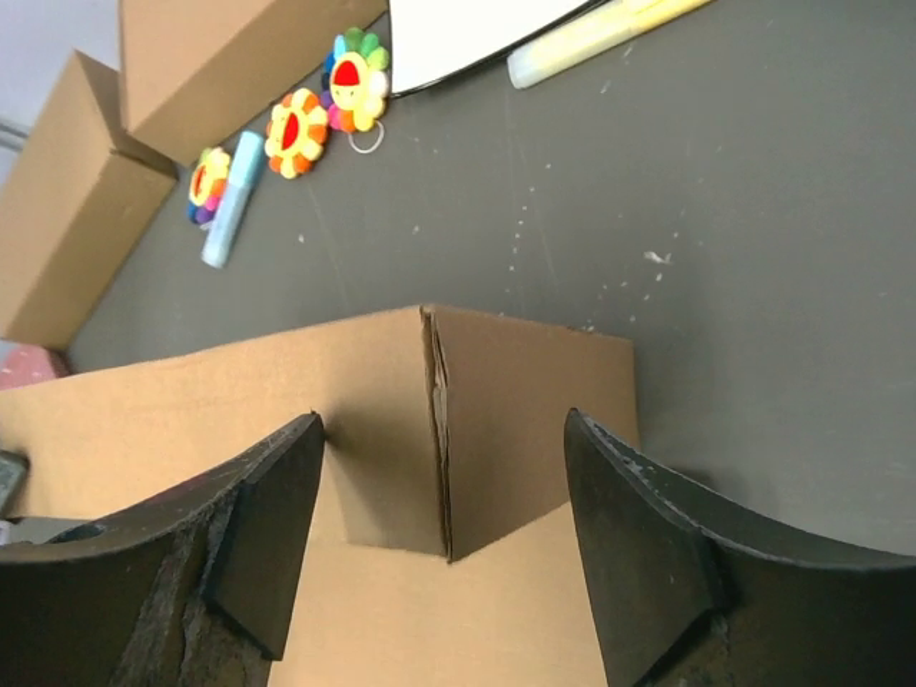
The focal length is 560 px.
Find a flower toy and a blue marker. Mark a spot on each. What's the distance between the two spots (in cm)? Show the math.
Flower toy: pixel (296, 128), depth ≈ 43.0 cm
Blue marker: pixel (246, 168), depth ≈ 46.6 cm
Offset in the image plane ≈ 5.6 cm
Depth offset = 46.6 - 43.0 = 3.6 cm
Distance = sqrt(offset in the image plane^2 + depth offset^2) = sqrt(5.6^2 + 3.6^2) = 6.7 cm
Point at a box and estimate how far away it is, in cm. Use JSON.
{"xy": [83, 189], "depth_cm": 52.2}
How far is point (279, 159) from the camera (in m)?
0.445
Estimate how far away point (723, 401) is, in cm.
26.2
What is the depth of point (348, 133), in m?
0.424
